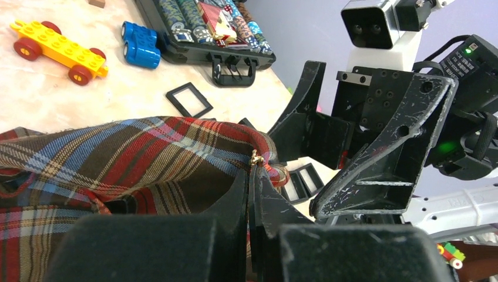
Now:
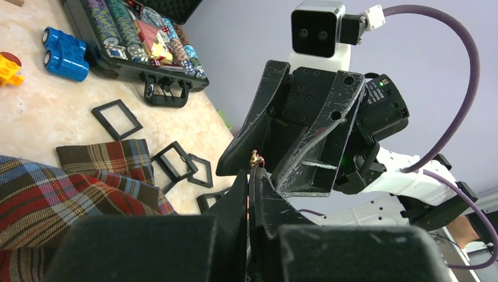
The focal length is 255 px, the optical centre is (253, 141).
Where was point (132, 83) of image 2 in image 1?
[200, 65]
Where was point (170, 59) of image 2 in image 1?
[234, 37]
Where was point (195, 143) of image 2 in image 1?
[265, 121]
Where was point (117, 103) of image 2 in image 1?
[188, 86]
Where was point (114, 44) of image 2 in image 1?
[180, 28]
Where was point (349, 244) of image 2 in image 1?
on the gripper
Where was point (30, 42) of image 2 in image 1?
[112, 37]
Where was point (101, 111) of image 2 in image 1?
[174, 95]
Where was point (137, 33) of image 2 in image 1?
[201, 15]
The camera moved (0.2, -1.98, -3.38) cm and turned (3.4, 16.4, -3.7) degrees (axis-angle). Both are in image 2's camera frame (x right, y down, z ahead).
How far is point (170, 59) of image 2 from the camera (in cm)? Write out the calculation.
Match in image 1: (234, 37)
Lens distortion: small
With the camera's turn undone = (234, 37) rotated by (-3.4, -16.4, 3.7) degrees = (165, 45)
Shift in y = 45 − 59 = -14 px
Pixels from centre = 45 − 141 = -96 px
Depth = (focal length × move down − pixels from centre × move ahead) ÷ shift = (255 × (-1.98) − (-96) × (-3.38)) ÷ (-14) = (-504.9 − 324.48) ÷ (-14) = -829.38 ÷ (-14) = 59.2 cm
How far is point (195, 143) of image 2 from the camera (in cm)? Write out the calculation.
Match in image 1: (265, 121)
Lens distortion: small
With the camera's turn undone = (265, 121) rotated by (-3.4, -16.4, 3.7) degrees = (192, 134)
Shift in y = 134 − 143 = -9 px, too small to triangulate
Depth ≈ 63.7 cm
